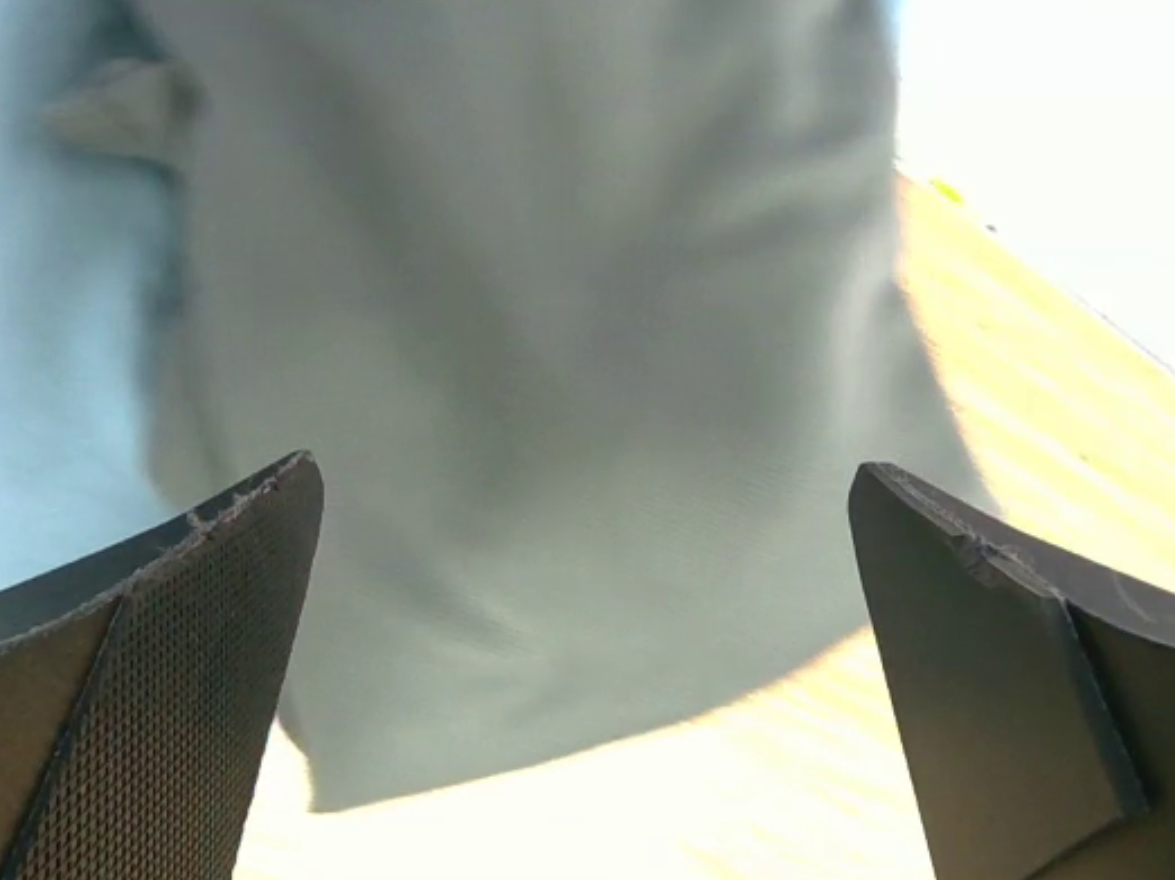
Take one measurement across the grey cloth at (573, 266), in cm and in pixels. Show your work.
Real span ≈ 16.0 cm
Endpoints: (178, 347), (892, 201)
Span in pixels = √((892 - 178)² + (347 - 201)²) = 729 px
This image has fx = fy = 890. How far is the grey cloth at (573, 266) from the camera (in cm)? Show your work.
Distance from the camera = focal length · real span / span in pixels = 890 · 16.0 / 729 = 19.5 cm
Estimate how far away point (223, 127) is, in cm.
17.1
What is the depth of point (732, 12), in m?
0.196
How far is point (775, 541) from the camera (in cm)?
20.1
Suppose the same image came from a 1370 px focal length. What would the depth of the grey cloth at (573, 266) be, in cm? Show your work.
Distance from the camera = focal length · real span / span in pixels = 1370 · 16.0 / 729 = 30.1 cm
